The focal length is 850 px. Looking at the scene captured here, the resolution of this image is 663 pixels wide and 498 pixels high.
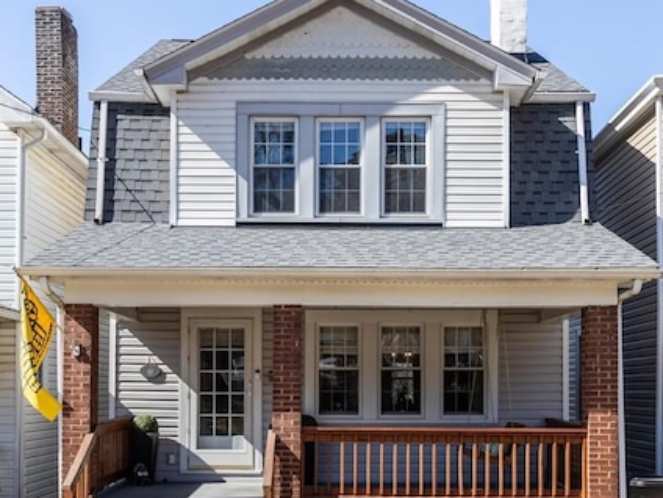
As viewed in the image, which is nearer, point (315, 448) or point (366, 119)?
point (315, 448)

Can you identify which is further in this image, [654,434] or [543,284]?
[654,434]

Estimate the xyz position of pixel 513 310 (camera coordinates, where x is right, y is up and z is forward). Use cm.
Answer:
(266, -90, 1237)

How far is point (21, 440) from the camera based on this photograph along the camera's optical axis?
12.0 meters

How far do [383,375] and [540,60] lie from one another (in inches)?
223

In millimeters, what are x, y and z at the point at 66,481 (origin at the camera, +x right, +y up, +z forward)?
(-2822, -2473, 9003)

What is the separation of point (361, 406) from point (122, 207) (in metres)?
4.36

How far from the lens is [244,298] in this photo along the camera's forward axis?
9959mm

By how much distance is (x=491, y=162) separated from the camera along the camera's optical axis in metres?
11.7

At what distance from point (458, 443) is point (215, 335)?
4.18 m

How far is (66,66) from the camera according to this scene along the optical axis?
14458 mm

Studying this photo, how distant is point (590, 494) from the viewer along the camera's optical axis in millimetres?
9566

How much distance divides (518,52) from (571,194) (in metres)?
3.11

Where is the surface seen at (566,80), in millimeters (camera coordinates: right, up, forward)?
(3482, 2485, 12594)

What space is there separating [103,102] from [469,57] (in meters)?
5.16

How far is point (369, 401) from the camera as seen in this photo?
39.7ft

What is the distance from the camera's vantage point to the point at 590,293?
9.84 meters

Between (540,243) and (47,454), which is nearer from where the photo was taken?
(540,243)

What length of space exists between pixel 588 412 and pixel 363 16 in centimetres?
603

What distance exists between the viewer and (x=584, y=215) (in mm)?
11391

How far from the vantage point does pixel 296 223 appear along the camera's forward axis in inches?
455
